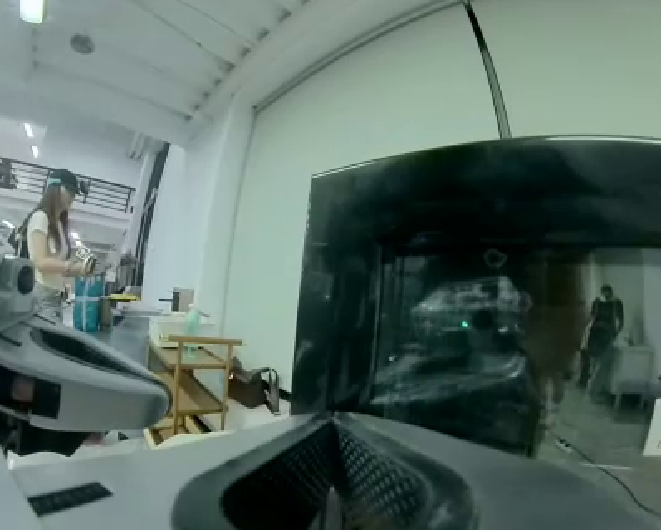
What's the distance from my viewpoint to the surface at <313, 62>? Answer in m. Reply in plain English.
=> Roughly 1.45 meters.
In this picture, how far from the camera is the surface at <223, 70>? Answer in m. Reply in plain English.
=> 1.77 meters, roughly.
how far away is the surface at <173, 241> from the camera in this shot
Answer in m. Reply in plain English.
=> Somewhere near 2.17 meters.
